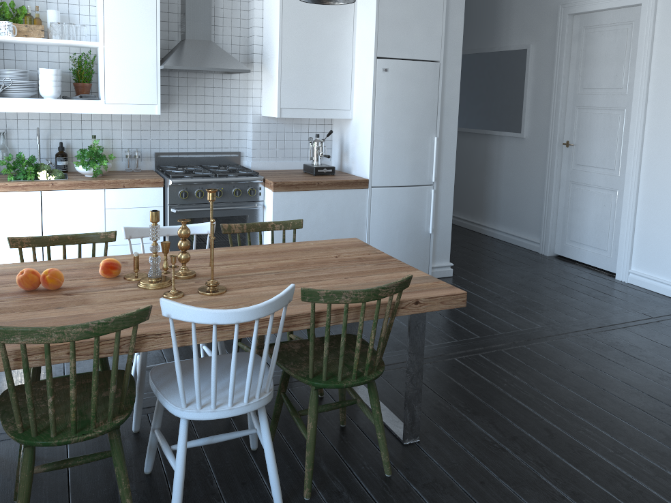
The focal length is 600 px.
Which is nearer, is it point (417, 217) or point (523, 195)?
point (417, 217)

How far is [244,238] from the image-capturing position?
14.8ft

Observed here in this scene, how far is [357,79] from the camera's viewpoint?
15.3 feet

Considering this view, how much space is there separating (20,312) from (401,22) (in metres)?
3.40

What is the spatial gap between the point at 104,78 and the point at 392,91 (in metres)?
2.19

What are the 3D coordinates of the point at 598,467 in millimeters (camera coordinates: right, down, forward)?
(1095, 890, 2643)

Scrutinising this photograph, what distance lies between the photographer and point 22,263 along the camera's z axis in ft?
8.81

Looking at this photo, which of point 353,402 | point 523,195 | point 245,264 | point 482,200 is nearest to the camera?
point 353,402

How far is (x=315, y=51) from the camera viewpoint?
451 centimetres

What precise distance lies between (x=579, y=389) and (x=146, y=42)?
3.54m

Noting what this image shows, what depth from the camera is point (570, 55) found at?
5588 millimetres

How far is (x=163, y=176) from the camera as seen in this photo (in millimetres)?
4341

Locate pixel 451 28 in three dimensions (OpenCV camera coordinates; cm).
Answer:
(94, -180, 469)

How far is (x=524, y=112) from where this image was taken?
6.12 m

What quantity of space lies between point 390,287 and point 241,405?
67 cm

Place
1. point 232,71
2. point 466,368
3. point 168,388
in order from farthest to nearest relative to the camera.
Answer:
point 232,71 > point 466,368 > point 168,388

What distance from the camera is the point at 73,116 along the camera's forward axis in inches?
173

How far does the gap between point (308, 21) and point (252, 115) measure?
0.89 metres

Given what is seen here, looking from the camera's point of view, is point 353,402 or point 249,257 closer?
point 353,402

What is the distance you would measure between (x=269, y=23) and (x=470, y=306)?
2.65m

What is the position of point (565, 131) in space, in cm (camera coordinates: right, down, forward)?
(224, -116, 576)

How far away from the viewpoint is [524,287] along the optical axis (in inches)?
198

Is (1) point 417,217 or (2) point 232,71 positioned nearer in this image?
(2) point 232,71
